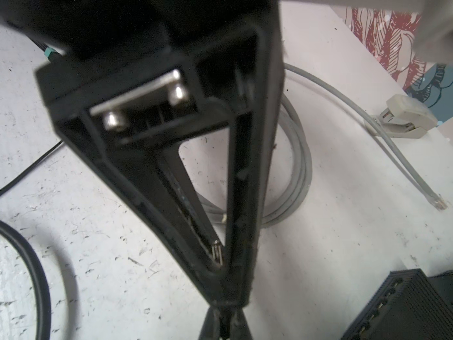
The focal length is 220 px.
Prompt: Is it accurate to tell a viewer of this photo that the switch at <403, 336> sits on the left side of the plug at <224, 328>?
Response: No

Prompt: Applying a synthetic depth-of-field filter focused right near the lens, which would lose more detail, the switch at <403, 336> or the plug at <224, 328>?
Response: The switch

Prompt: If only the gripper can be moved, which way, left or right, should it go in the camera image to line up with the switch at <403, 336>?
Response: Right

